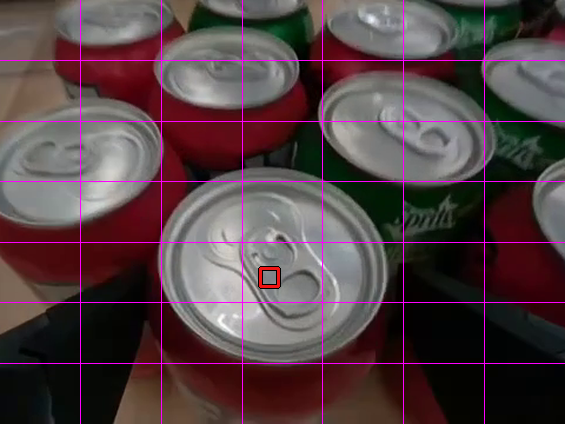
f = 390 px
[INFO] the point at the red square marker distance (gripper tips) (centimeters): 2.3
